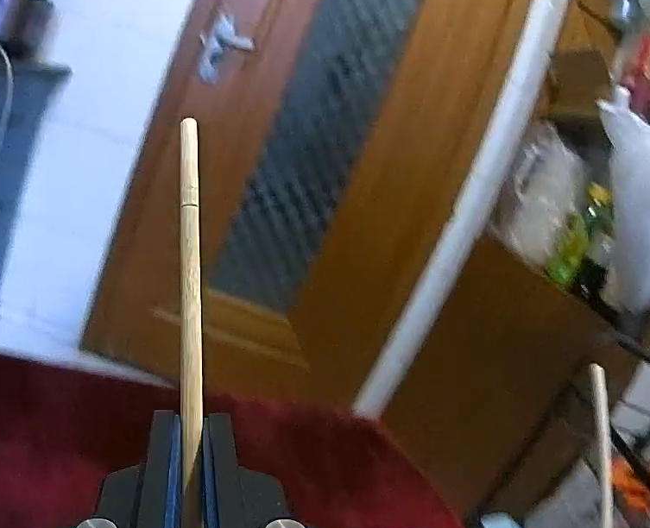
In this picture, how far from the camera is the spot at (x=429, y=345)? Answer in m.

From the lens, the spot at (x=429, y=345) is about 1.423m away.

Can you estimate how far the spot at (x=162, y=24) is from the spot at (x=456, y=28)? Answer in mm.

In the real scene, the spot at (x=456, y=28) and the spot at (x=162, y=24) are separated by 794mm, point to point.

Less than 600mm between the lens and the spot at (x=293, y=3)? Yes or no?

No.

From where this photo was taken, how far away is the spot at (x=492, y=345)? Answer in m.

From the viewpoint of this photo, the spot at (x=492, y=345) is 1.150m away.

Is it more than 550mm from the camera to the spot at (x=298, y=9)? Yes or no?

Yes.

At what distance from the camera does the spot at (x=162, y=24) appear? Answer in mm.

From the lens, the spot at (x=162, y=24) is about 1253mm away.

